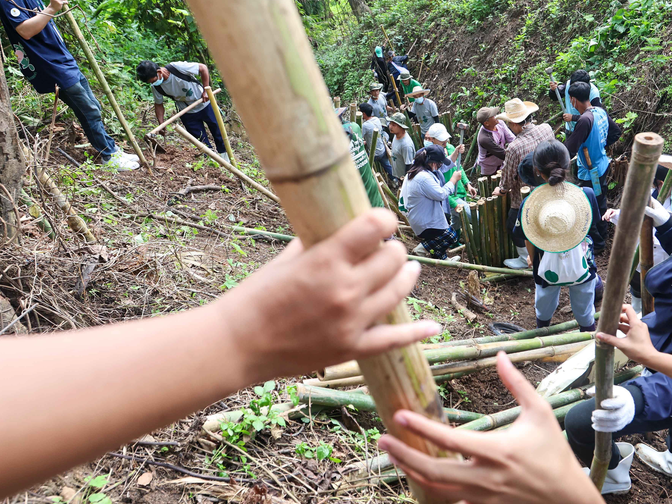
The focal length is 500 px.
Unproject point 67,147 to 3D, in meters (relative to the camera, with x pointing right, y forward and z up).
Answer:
(-3.14, 6.44, 1.27)

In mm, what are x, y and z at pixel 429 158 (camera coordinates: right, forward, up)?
(1250, 6399, 1229)

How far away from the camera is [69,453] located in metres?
0.74

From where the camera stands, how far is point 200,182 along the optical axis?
6.85m

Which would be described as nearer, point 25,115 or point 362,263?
point 362,263

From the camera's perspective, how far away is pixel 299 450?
277cm

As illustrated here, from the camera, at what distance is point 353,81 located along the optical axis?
15291 mm

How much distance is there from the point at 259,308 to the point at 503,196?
5.61 m

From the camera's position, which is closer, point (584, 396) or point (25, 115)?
point (584, 396)

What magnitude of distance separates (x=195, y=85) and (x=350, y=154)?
24.0 feet

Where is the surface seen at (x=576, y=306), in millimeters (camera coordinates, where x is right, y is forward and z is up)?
(2331, 4577, -529)

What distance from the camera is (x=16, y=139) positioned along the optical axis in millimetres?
3352

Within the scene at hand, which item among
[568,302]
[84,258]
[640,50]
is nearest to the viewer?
[84,258]

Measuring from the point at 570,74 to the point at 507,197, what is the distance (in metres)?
4.22

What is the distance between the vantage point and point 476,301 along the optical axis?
5747 mm

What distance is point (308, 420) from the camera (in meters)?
2.98

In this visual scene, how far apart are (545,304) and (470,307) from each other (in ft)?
3.98

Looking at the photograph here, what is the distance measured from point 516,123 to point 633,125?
1867mm

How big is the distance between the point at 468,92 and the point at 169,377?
1171cm

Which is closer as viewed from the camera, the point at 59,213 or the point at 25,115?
the point at 59,213

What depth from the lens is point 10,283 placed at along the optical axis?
316 cm

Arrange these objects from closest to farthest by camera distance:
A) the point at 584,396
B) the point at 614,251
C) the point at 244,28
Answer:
the point at 244,28
the point at 614,251
the point at 584,396

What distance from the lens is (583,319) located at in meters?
4.58
